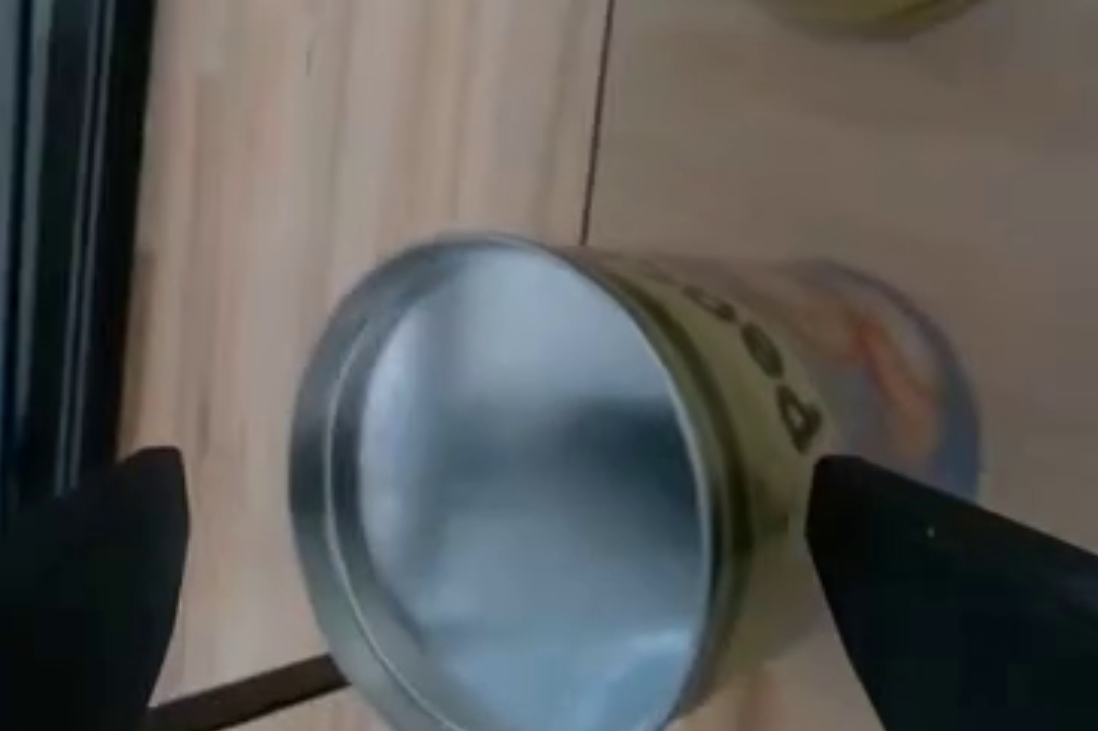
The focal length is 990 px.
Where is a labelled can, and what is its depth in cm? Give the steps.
Location: (577, 407)
Edges: (449, 238), (755, 661)
Apparent span = √((755 − 449)² + (661 − 238)²) = 522 px
Real span ≈ 6.2 cm
Distance from the camera = focal length × real span ÷ apparent span = 990 × 6.2 ÷ 522 = 11.8 cm
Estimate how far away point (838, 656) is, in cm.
23.1
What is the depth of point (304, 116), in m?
0.36
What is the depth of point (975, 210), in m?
0.17
